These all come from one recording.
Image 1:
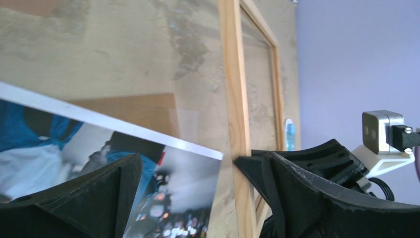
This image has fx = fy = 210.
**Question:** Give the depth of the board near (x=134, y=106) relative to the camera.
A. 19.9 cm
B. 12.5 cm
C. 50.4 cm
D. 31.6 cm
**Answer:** D

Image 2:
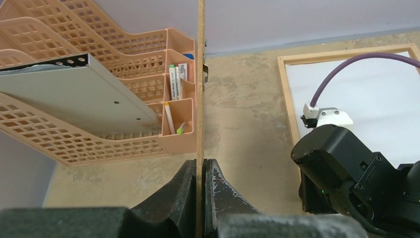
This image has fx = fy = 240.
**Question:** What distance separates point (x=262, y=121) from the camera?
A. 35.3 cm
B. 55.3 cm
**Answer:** B

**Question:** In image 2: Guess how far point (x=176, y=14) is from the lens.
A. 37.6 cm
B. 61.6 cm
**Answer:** B

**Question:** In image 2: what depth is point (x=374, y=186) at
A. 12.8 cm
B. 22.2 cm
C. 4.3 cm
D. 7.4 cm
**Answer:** B

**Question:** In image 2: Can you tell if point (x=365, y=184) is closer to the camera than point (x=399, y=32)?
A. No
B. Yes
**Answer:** B

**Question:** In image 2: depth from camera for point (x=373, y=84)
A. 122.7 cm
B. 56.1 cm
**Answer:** B

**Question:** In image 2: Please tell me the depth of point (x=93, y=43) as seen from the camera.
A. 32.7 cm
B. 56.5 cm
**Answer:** B

